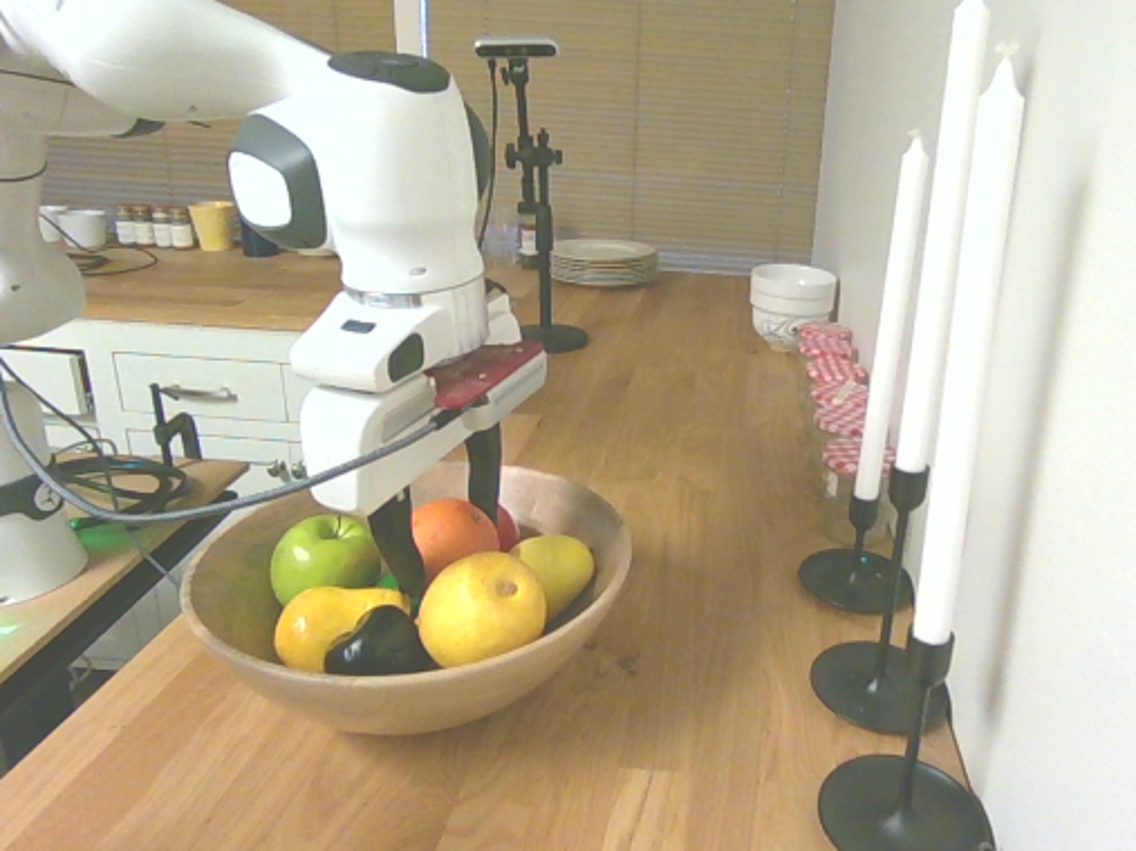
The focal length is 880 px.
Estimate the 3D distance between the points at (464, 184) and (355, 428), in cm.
15.6
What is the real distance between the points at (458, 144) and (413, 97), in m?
0.037
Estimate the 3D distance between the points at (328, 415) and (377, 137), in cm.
15.9
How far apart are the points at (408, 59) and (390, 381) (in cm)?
18.7
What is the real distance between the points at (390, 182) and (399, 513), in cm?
21.2
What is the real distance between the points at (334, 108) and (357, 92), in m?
0.018
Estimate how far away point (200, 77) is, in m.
0.656
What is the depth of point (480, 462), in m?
0.653
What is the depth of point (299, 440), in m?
0.513
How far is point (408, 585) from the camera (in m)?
0.600
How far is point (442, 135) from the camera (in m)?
0.498
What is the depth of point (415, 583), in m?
0.595
